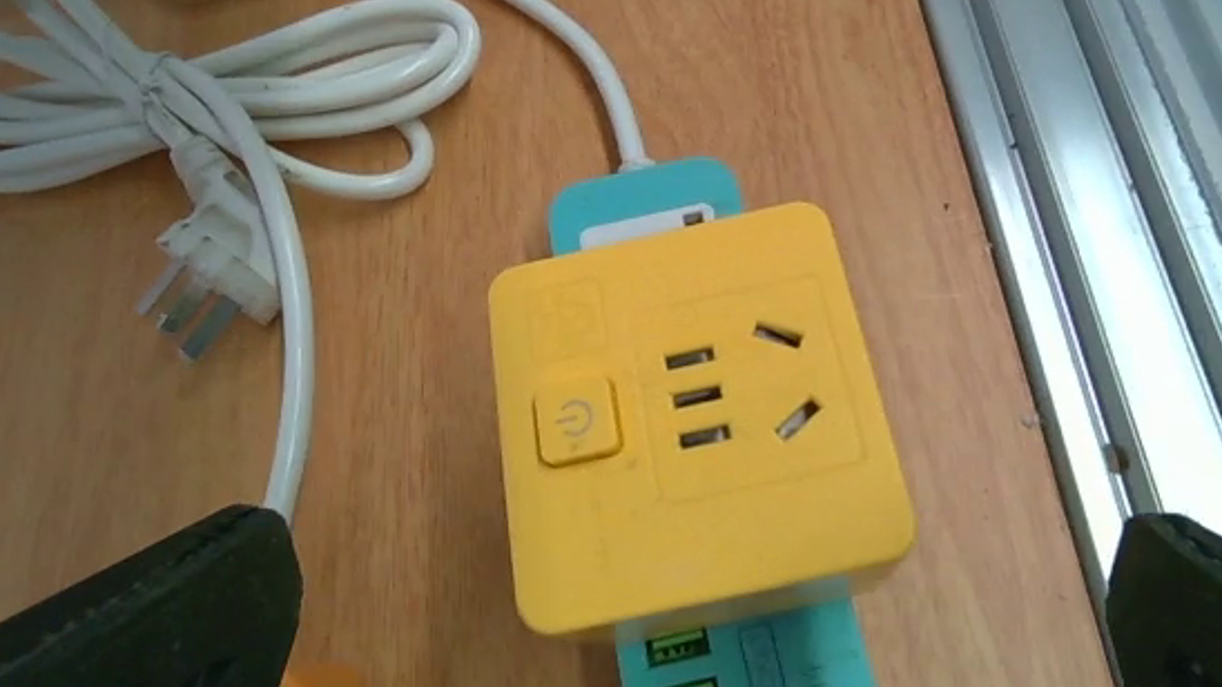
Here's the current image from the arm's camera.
Someone behind the camera is looking at the yellow socket cube at pixel (694, 418). Which way should they turn their head to see the loose three-pin plug at pixel (204, 271), left or right? left
To keep a tool well away from the loose three-pin plug at pixel (204, 271), on which side of the yellow socket cube at pixel (694, 418) should it wait, right or left in the image? right
